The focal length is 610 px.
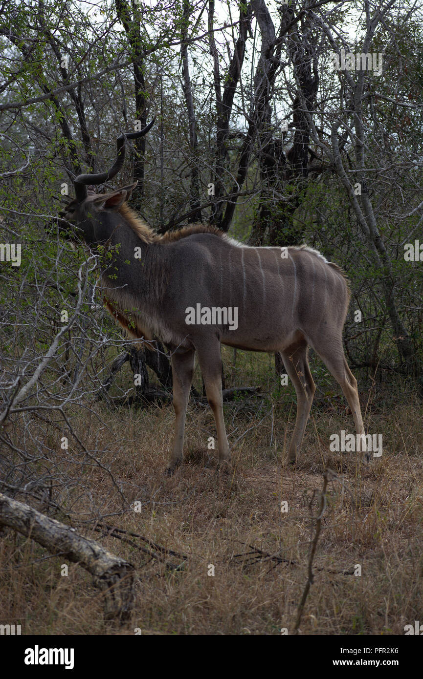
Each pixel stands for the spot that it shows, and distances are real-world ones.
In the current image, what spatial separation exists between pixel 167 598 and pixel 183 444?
205cm

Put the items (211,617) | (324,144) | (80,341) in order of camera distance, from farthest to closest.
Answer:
(324,144)
(80,341)
(211,617)

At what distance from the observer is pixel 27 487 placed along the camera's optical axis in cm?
312

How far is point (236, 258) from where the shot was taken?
4.82 meters

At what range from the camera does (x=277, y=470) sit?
4.41 meters

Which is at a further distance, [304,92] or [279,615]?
[304,92]

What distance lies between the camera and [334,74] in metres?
6.46

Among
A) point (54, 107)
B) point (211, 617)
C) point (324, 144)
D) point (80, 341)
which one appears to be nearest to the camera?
point (211, 617)

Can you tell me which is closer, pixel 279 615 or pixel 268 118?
pixel 279 615

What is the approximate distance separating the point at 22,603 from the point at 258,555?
1178 millimetres

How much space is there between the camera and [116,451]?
455 cm

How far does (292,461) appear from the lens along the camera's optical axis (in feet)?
16.1

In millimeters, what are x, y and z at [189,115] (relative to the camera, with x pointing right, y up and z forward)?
(-220, 2243, 6148)

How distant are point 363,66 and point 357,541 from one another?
4.29 meters

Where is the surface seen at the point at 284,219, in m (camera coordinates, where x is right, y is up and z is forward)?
(0.75, 1.24, 6.37)

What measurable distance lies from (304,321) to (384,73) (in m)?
3.31

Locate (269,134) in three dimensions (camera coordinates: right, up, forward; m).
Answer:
(0.55, 1.94, 5.80)

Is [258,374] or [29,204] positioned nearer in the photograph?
[29,204]

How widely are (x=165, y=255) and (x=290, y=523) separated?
7.36 feet

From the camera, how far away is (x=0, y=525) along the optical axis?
286 centimetres

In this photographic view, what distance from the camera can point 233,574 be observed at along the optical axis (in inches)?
115

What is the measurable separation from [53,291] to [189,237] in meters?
1.15

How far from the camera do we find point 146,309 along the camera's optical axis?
15.2ft
